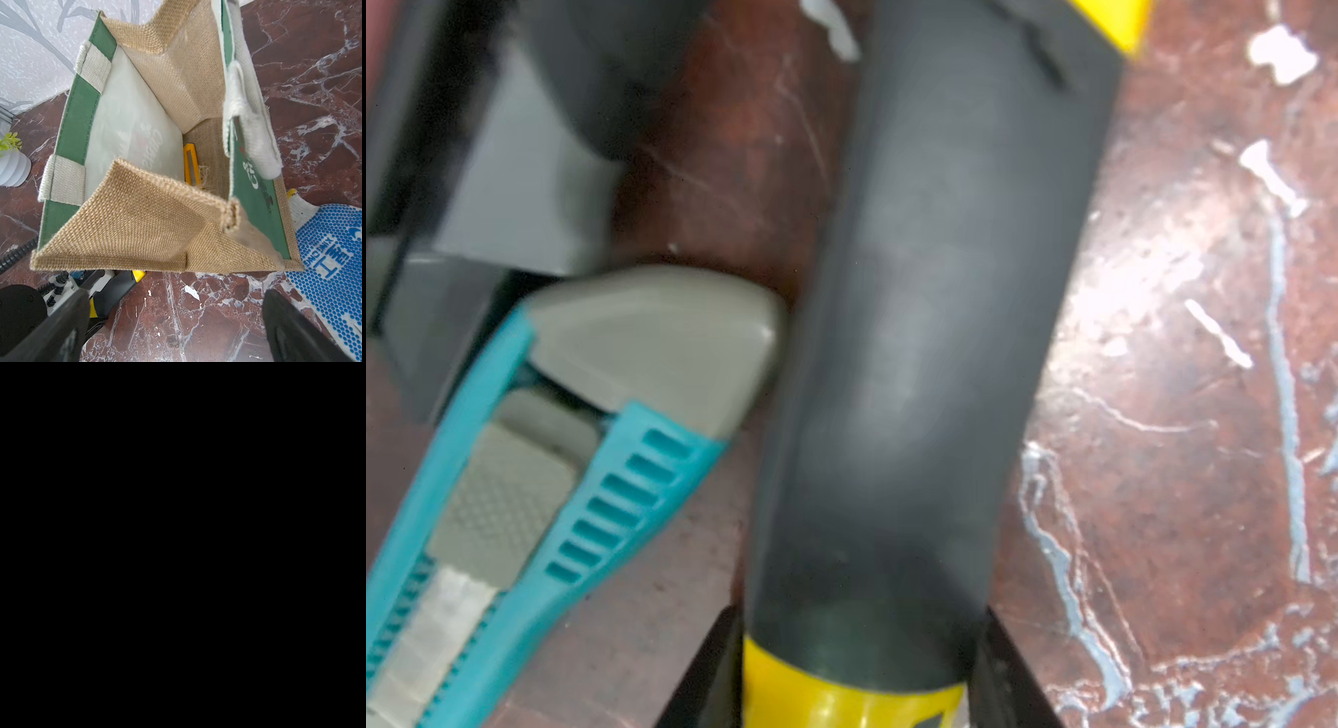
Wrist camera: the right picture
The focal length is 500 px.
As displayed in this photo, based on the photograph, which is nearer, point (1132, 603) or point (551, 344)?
point (551, 344)

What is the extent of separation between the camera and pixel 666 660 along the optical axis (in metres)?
0.103

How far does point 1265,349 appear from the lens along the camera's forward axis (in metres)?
0.075

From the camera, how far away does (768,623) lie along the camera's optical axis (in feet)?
0.234

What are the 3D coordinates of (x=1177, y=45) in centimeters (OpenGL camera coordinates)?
(4.3, 3.9, -6.3)

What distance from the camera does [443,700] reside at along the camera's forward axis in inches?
3.27

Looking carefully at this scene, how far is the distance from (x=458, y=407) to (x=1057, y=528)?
94 mm

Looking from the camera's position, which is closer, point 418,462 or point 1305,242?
point 1305,242

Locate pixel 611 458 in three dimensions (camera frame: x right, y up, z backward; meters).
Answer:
(-0.033, -0.012, -0.070)

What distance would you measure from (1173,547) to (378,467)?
0.142 meters

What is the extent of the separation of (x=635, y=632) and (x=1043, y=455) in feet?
0.279

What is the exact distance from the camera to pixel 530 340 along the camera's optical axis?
6.7 centimetres

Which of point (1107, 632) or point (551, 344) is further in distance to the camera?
point (1107, 632)

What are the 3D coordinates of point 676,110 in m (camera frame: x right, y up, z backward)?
(-0.024, 0.033, -0.070)

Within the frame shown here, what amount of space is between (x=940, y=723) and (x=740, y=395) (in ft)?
0.188

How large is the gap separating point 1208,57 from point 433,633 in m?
0.135

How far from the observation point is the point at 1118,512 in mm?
86

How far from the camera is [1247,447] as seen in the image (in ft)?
0.264

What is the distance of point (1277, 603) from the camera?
3.55 inches

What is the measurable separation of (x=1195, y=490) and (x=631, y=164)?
103 mm

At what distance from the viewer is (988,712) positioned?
78 millimetres
